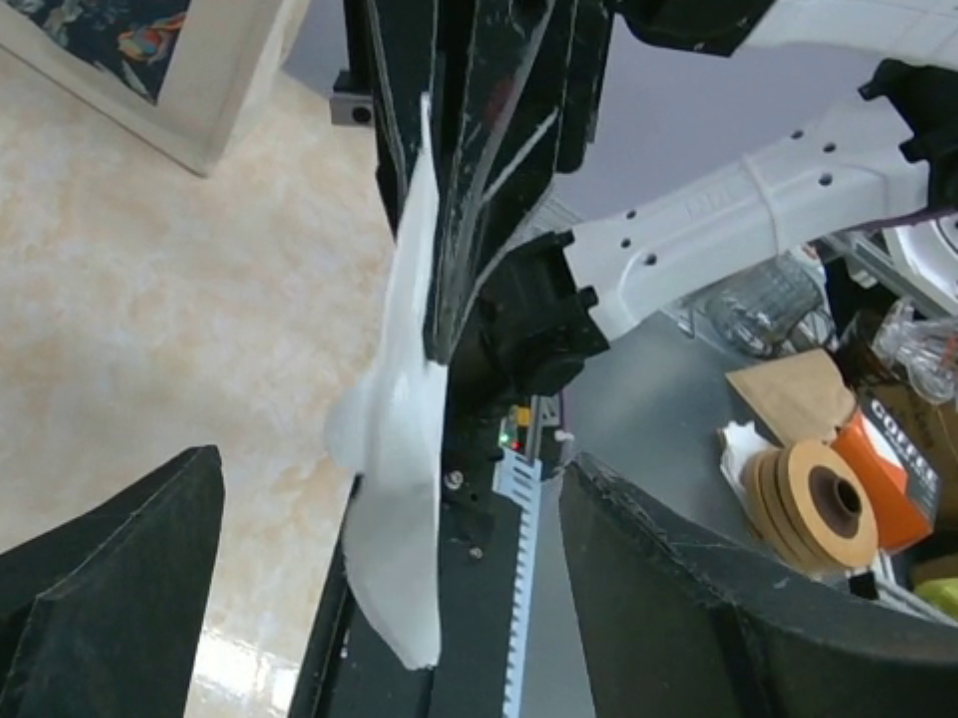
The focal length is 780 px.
Tell me how far into the scene the white paper-like sheet @ x=386, y=425 sits, measured from the camera. Reply in plain English.
Answer: Depth: 137 mm.
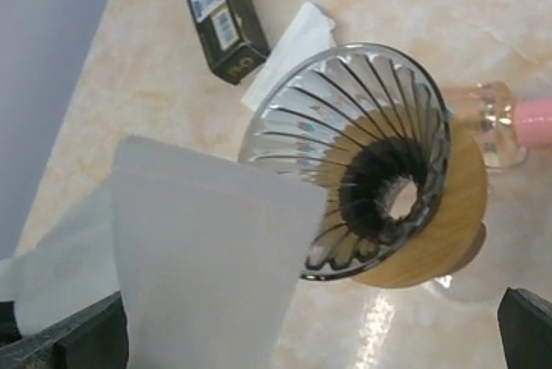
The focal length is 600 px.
Tell me how far into the scene the white paper @ x=305, y=38 sits, measured from the camera. Reply in plain English.
Answer: Depth: 555 mm.
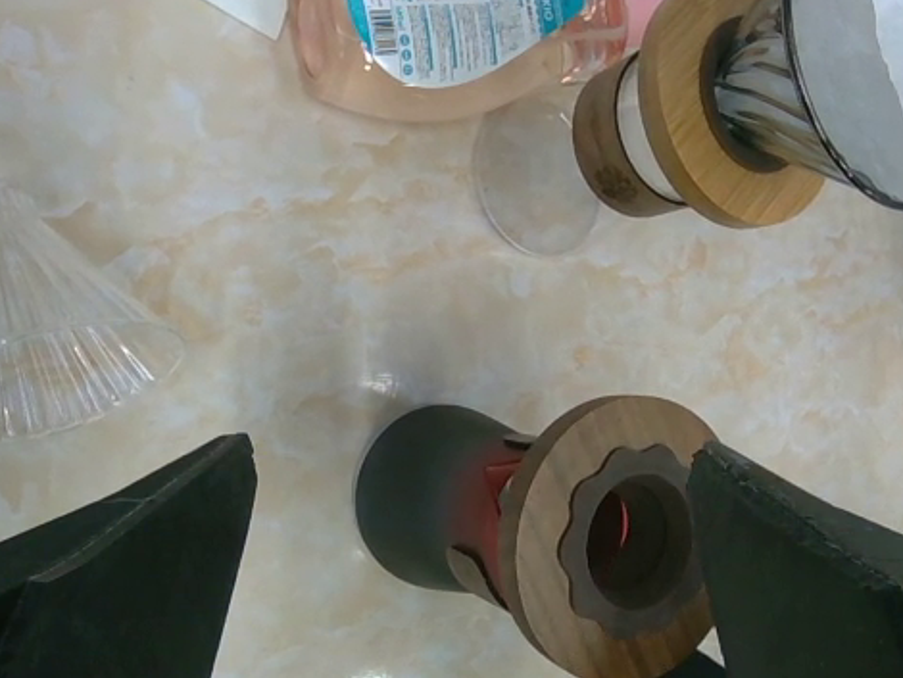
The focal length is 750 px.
Tell me how far into the scene the round wooden collar @ x=734, y=185 sits, measured from the camera. Reply in plain English.
Answer: Depth: 282 mm.
